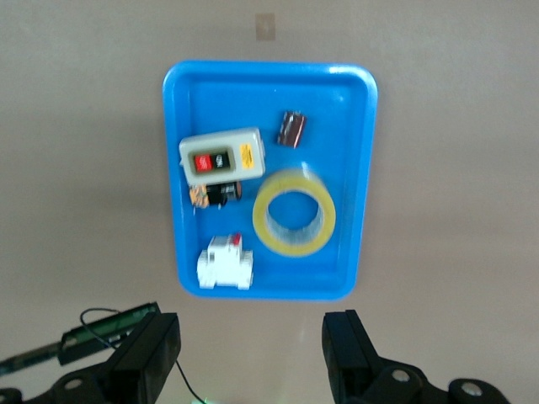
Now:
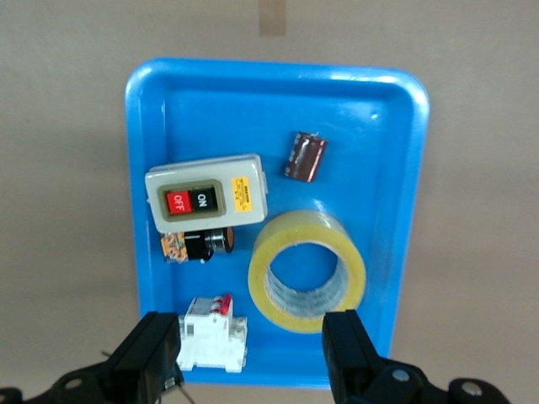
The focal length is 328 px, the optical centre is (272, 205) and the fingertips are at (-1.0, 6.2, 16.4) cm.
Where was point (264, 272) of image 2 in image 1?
[264, 213]
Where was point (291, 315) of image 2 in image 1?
[284, 243]
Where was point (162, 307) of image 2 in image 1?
[190, 243]
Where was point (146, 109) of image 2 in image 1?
[178, 97]
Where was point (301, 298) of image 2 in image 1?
[291, 234]
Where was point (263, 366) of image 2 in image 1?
[265, 284]
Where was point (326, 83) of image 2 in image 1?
[305, 75]
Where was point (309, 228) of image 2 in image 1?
[294, 181]
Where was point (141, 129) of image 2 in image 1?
[174, 111]
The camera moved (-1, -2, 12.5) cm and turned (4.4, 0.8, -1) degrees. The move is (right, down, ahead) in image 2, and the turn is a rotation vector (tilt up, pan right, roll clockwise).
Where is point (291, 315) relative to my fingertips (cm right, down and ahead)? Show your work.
Match in image 1: (284, 243)
Lens distortion: small
Without the rotation = (284, 243) rotated by (-4.4, -0.8, 1) degrees = (279, 269)
Disparity in y = 269 - 315 = -46 px
Pixels from centre = 269 - 205 = 64 px
Depth = (focal length · move down - pixels from centre · move ahead) / disparity = (328 · (-2) - 64 · 12.5) / (-46) = (-656 - 800) / (-46) = -1456 / (-46) = 31.7 cm
Right of the camera = (x - centre x) · depth / focal length = (291 - 272) · 31.7 / 328 = 1.8 cm
Down from the camera = (y - centre y) · depth / focal length = (315 - 205) · 31.7 / 328 = 10.6 cm
From the fingertips = (right, down, depth) - fingertips = (1.8, 10.6, 31.7) - (-1.0, 6.2, 16.4) = (2.8, 4.4, 15.3) cm
If I closed now, would that point be between the fingertips? no
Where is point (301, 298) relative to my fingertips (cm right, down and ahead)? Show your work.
Match in image 1: (291, 234)
Lens distortion: small
Without the rotation = (291, 234) rotated by (-4.4, -0.8, 1) degrees = (286, 260)
Disparity in y = 260 - 298 = -38 px
Pixels from centre = 260 - 205 = 55 px
Depth = (focal length · move down - pixels from centre · move ahead) / disparity = (328 · (-2) - 55 · 12.5) / (-38) = (-656 - 687.5) / (-38) = -1343.5 / (-38) = 35.4 cm
Right of the camera = (x - centre x) · depth / focal length = (301 - 272) · 35.4 / 328 = 3.1 cm
Down from the camera = (y - centre y) · depth / focal length = (298 - 205) · 35.4 / 328 = 10.0 cm
From the fingertips = (right, down, depth) - fingertips = (3.1, 10.0, 35.4) - (-1.0, 6.2, 16.4) = (4.1, 3.8, 19.0) cm
If I closed now, would that point be between the fingertips? no
